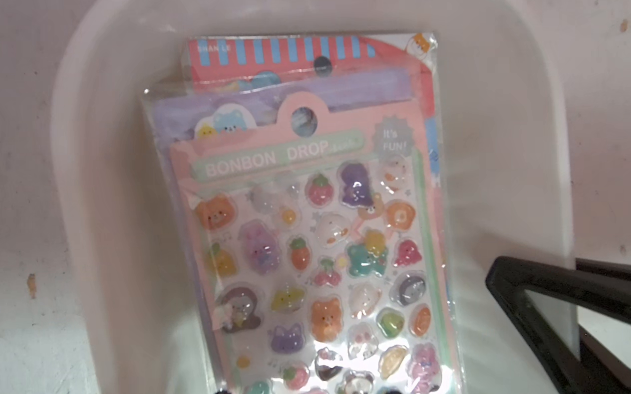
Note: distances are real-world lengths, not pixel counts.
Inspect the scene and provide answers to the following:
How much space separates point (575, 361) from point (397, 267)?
7.4cm

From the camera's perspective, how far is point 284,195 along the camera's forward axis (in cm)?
12.7

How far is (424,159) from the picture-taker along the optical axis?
14.5cm

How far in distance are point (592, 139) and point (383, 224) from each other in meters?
0.175

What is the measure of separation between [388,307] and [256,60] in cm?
10.5

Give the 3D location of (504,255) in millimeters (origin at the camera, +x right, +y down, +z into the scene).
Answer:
(89, 26, 160)

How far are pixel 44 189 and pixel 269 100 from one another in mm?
99

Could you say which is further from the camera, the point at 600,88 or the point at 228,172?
the point at 600,88

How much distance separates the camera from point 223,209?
12.1 cm

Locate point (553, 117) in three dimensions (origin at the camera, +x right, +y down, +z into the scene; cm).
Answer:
(9.2, -2.8, 13.5)

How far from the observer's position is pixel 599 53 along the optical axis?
0.732 feet

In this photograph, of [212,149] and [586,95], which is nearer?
[212,149]

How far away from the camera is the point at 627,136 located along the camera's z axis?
0.760ft

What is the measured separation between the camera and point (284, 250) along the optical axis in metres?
0.128

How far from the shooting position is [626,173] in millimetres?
232

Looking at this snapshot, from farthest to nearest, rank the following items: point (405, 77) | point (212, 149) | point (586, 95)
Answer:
point (586, 95) → point (405, 77) → point (212, 149)

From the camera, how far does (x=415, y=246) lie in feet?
0.475

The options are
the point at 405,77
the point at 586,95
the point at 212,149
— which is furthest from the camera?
the point at 586,95

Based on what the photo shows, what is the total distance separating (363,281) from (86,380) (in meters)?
0.127

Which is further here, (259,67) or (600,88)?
(600,88)

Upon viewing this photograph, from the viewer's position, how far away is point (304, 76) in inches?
5.04

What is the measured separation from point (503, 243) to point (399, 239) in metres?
0.056

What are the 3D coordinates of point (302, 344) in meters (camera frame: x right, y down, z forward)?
(-0.005, 0.056, 0.131)
